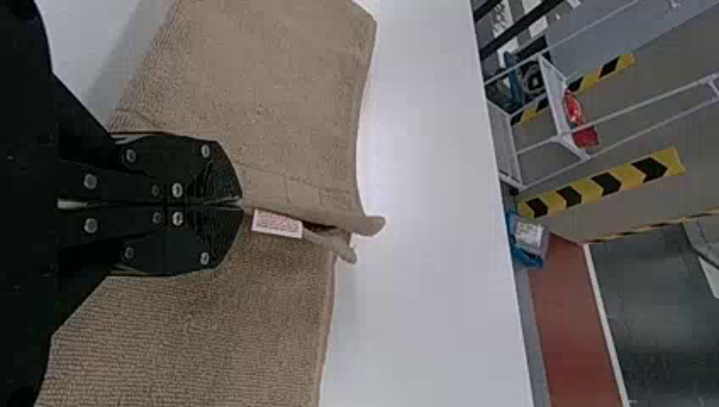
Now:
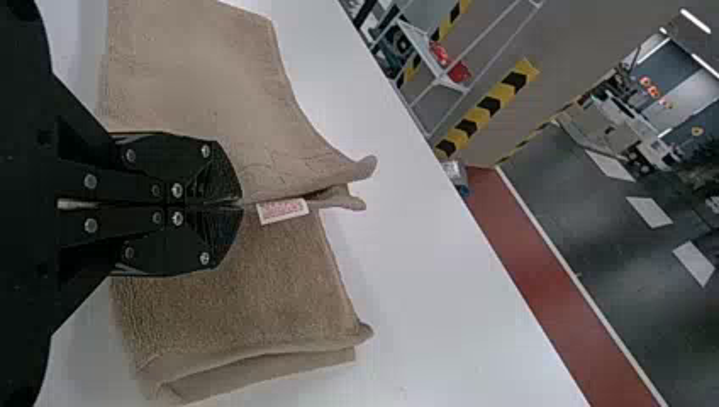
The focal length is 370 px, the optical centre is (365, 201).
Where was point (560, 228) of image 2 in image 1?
[631, 338]
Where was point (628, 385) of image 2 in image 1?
out of view
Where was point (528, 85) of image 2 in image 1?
[662, 179]
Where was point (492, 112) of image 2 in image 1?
[606, 192]
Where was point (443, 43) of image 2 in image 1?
[581, 97]
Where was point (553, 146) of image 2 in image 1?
[661, 244]
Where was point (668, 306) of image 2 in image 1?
out of view
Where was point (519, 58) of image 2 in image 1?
[666, 146]
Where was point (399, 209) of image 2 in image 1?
[436, 387]
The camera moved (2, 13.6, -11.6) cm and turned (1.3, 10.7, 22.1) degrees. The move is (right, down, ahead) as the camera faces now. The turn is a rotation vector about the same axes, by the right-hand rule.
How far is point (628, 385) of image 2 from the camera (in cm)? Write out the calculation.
In image 1: out of view, so can't triangulate
Depth: about 214.9 cm
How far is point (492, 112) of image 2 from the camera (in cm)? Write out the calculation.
In image 1: (606, 192)
Lens distortion: small
With the camera's turn undone = (606, 192) rotated by (-1.3, -10.7, -22.1) degrees = (501, 131)
Shift in y = 131 - 112 = 19 px
Pixels from centre = 131 - 201 = -70 px
Depth = (focal length * move down - pixels from centre * move ahead) / shift = (370 * 13.6 - (-70) * (-11.6)) / 19 = (5032 - 812) / 19 = 4220 / 19 = 222.1 cm
